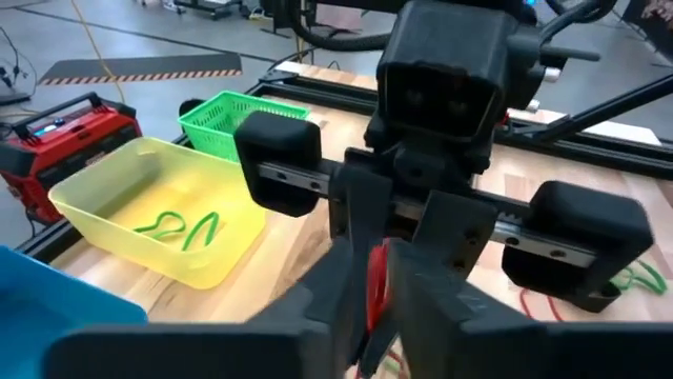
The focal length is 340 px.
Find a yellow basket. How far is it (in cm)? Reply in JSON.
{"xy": [155, 178], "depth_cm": 43.1}
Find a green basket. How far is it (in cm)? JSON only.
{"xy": [211, 136], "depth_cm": 45.0}
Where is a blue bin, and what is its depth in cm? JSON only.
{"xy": [53, 304], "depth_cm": 29.4}
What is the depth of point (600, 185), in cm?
49.4
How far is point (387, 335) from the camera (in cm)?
12.6
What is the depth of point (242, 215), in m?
0.325
